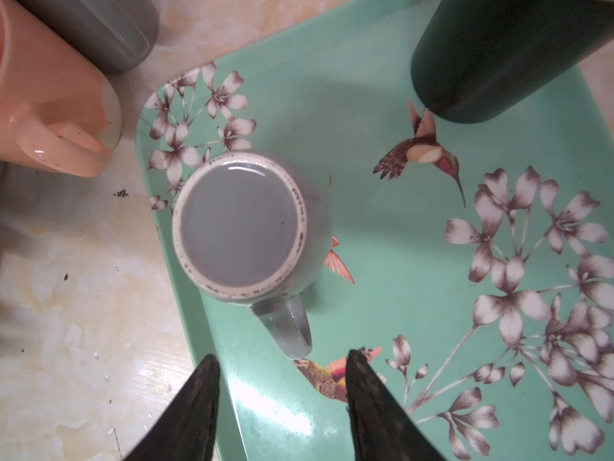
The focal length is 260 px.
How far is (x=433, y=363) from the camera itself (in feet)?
0.64

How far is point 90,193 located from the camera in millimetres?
204

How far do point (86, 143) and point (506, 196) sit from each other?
0.28 m

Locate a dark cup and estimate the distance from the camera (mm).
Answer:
[500, 59], 140 mm

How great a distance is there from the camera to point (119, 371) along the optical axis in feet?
0.66

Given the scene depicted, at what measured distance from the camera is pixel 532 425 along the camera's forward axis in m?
0.19

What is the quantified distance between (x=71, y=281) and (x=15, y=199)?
0.09 metres

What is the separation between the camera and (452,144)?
19.8 cm

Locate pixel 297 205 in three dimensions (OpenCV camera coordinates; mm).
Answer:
(-4, -9, 95)

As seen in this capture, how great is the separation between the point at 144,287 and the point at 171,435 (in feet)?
0.57

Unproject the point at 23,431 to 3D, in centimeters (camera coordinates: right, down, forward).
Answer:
(-23.6, 15.7, 19.9)

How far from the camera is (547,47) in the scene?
12.6cm

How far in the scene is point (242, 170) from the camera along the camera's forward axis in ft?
0.32

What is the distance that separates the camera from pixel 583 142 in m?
0.19

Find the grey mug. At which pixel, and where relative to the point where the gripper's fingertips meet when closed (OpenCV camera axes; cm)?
[241,227], offset (-1.4, -4.8, 0.1)

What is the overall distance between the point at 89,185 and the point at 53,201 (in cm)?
3.7
